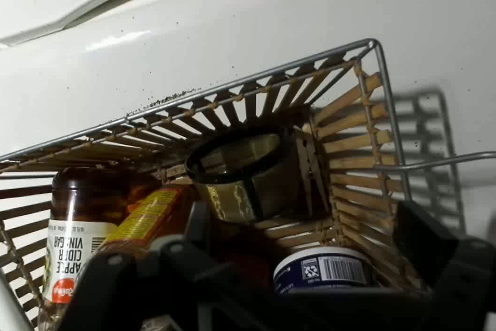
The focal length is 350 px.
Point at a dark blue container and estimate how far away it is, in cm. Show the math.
Position in the image: (321, 271)
Endpoints: (274, 272), (369, 264)
Size in the image = √((369 - 274)² + (272 - 264)²) = 95 px
Real size ≈ 7.6 cm
Distance from the camera = focal length × real size / size in the image = 350 × 7.6 / 95 = 28.0 cm
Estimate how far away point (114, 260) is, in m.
0.105
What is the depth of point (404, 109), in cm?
31.1
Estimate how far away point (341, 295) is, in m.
0.096
